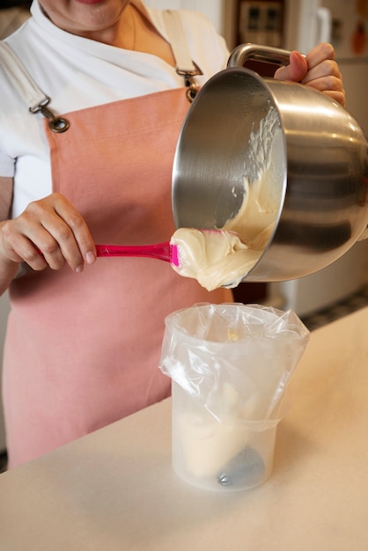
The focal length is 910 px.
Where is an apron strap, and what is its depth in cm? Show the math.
Position in the image: (181, 51)
Edges: (168, 10), (194, 98)
Size in the image = √((194 - 168)² + (98 - 10)²) = 92 px
True size ≈ 13.9 cm
Depth = focal length · true size / size in the image = 910 · 13.9 / 92 = 137.5 cm
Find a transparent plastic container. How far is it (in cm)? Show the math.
Position in the image: (229, 390)
Edges: (215, 488), (239, 305)
Size in the image = √((239 - 215)² + (488 - 305)²) = 185 px
True size ≈ 21.3 cm
Depth = focal length · true size / size in the image = 910 · 21.3 / 185 = 104.8 cm
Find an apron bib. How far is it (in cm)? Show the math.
Position in the image: (112, 297)
Edges: (59, 445), (146, 97)
Size in the image = √((146 - 59)² + (445 - 97)²) = 359 px
True size ≈ 51.8 cm
Depth = focal length · true size / size in the image = 910 · 51.8 / 359 = 131.3 cm
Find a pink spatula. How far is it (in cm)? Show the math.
Position in the image: (142, 251)
Edges: (96, 248), (177, 253)
Size in the image = √((177 - 96)² + (253 - 248)²) = 81 px
True size ≈ 9.9 cm
Depth = focal length · true size / size in the image = 910 · 9.9 / 81 = 111.2 cm
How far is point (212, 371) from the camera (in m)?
1.027
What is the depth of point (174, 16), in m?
1.423
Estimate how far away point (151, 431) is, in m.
1.146
